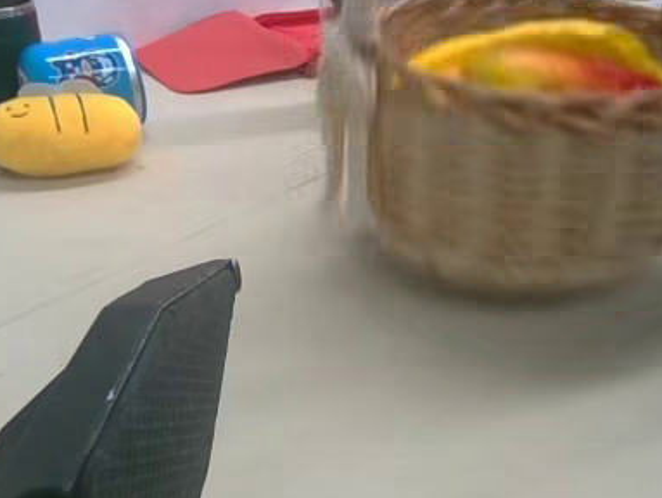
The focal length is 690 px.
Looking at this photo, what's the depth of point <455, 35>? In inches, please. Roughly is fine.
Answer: Looks like 16in.
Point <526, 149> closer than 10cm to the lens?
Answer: nope
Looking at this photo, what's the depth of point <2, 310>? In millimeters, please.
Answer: About 342mm from the camera.
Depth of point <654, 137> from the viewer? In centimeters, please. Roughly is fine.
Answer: Estimated at 28cm.
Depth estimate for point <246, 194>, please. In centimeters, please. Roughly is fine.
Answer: About 45cm from the camera.
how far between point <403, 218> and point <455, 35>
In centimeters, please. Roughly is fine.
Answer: Best guess: 14cm.
